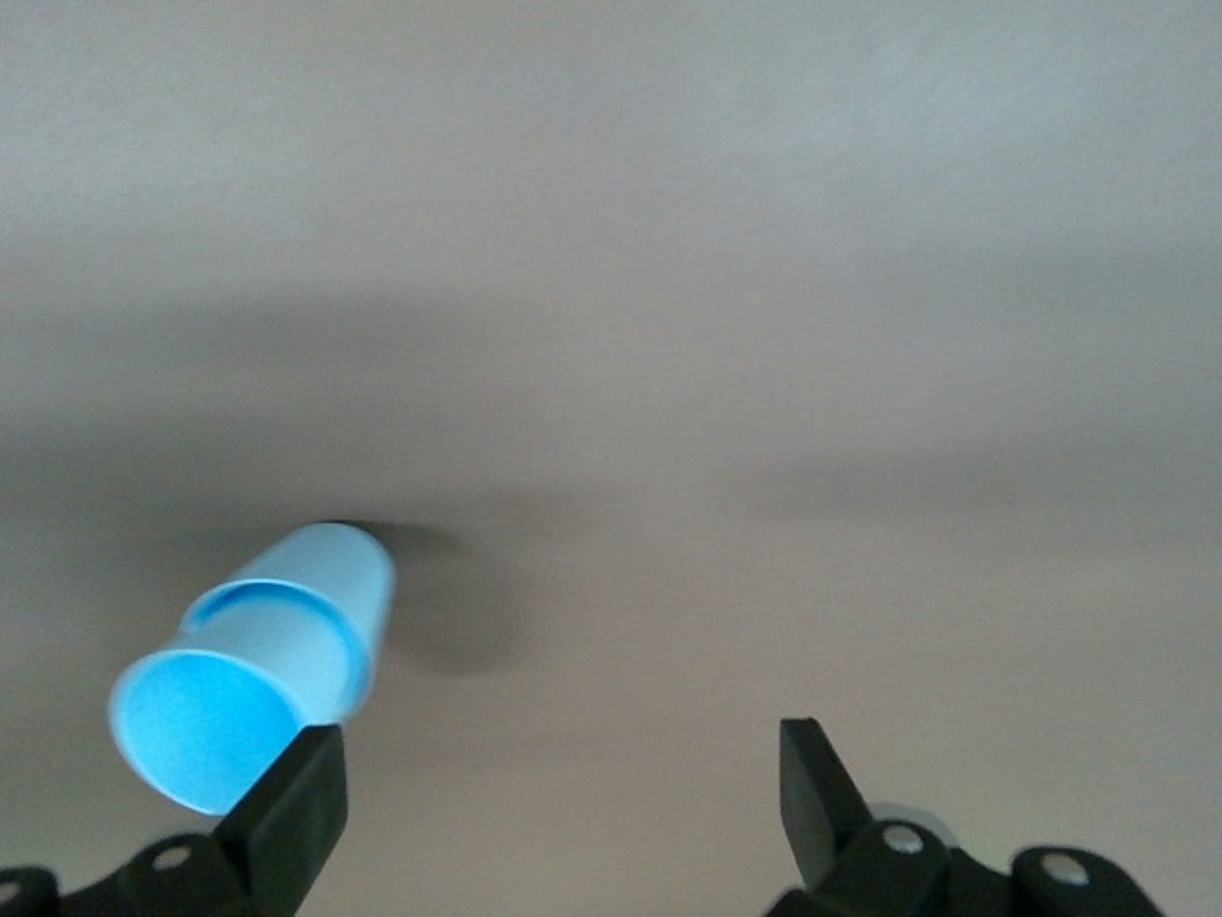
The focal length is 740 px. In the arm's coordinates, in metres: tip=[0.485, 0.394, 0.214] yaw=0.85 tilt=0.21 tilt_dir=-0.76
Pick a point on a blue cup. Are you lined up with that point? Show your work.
Blue cup: pixel (270, 658)
Where the gripper would land: (592, 445)
Gap right in the picture ≈ -0.108 m
Gap up in the picture ≈ -0.034 m
Picture right, in the arm's axes = (cos(yaw), sin(yaw)) = (cos(0.85), sin(0.85)) = (0.660, 0.751)
Picture up, in the arm's axes = (-sin(yaw), cos(yaw)) = (-0.751, 0.660)
Move = gap right × picture right + gap up × picture up = -0.108 × (0.660, 0.751) + (-0.034) × (-0.751, 0.660) = (-0.046, -0.104) m
New position = tip + move = (0.485, 0.394) + (-0.046, -0.104) = (0.439, 0.290) m
Length of the move = √((-0.046)² + (-0.104)²) = 0.114 m
Lined up (within 0.02 m)? 0.114 ≥ 0.02, so no
